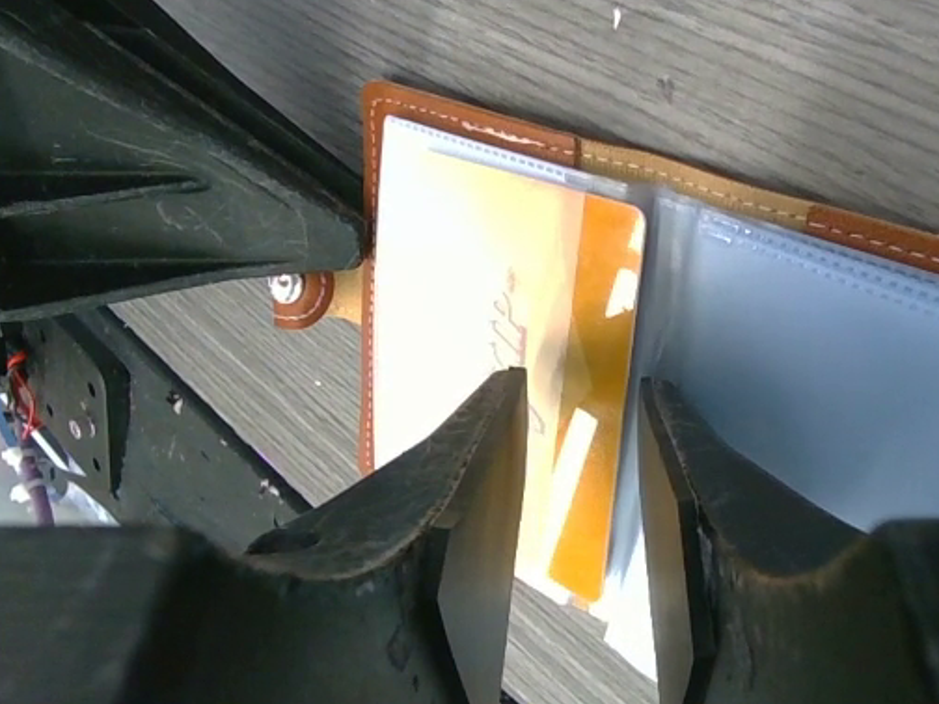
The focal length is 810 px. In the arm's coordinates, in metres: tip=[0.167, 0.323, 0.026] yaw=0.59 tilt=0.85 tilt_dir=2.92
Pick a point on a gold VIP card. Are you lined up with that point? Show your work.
Gold VIP card: at (507, 254)
Going straight down, the gripper lands at: (586, 387)
Offset right in the picture ≈ -0.020 m
Offset up in the picture ≈ 0.023 m
Picture right, in the arm's axes = (cos(yaw), sin(yaw)) = (cos(0.59), sin(0.59)) = (0.831, 0.556)
Picture up, in the arm's axes = (-sin(yaw), cos(yaw)) = (-0.556, 0.831)
Move = offset right * picture right + offset up * picture up = -0.020 * (0.831, 0.556) + 0.023 * (-0.556, 0.831) = (-0.029, 0.008) m
New position = tip + move = (0.167, 0.323) + (-0.029, 0.008) = (0.138, 0.331) m
Length of the move = sqrt((-0.029)^2 + 0.008^2) = 0.030 m
Lined up (within 0.02 m)? 0.030 >= 0.02, so no
